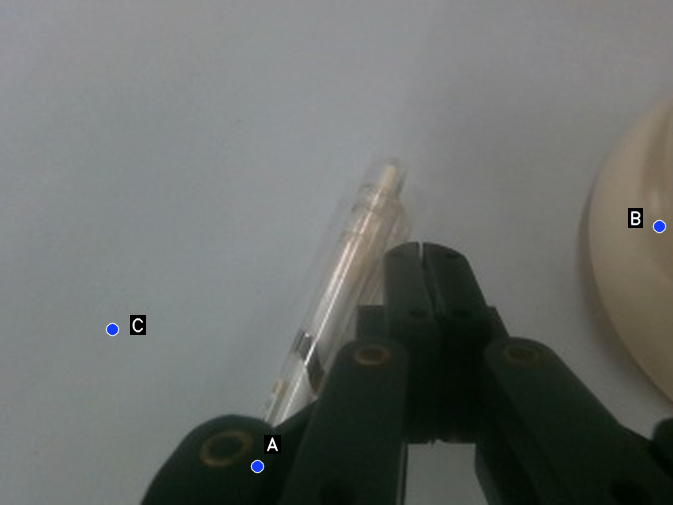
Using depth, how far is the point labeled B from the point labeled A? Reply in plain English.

Going straight from the point labeled B to the point labeled A covers 3.6 inches.

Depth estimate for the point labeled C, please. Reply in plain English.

Looking through the camera, the point labeled C is about 4.8 inches away.

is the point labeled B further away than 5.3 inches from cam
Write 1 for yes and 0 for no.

0

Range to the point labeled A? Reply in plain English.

Judging by eye, the point labeled A is 2.1 inches from the camera.

